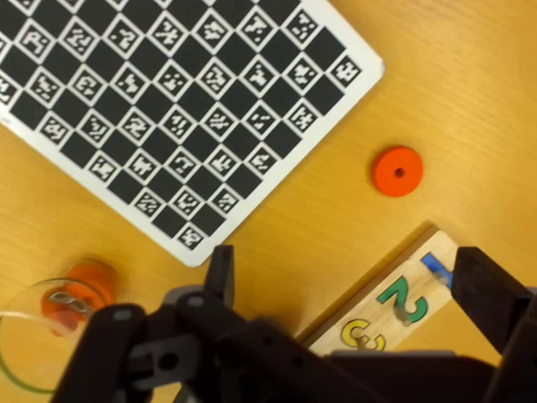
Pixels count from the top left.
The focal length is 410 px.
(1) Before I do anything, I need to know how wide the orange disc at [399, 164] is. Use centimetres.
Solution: 3.6 centimetres.
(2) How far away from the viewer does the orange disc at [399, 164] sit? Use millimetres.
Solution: 295 millimetres.
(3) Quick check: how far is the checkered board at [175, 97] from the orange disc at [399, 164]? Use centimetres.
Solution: 16.3 centimetres.
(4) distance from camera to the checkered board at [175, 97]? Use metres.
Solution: 0.273 metres.
